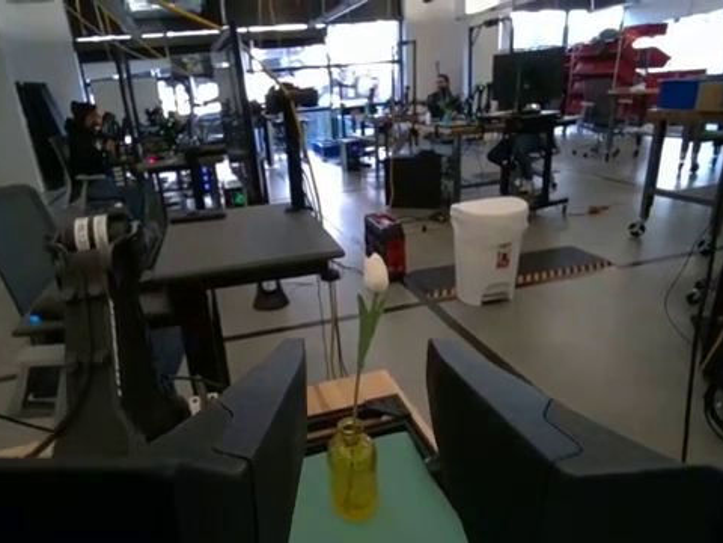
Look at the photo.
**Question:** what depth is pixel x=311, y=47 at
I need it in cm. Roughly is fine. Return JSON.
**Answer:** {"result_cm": 532}

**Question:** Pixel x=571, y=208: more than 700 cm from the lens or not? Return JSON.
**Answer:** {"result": false}

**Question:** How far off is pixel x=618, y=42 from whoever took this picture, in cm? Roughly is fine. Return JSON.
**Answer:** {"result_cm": 534}

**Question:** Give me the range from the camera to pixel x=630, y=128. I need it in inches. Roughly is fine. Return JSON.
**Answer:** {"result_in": 224}

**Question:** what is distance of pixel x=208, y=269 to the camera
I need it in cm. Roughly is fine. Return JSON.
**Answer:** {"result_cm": 112}

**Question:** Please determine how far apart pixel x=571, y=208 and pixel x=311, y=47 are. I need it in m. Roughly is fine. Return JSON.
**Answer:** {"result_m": 3.23}

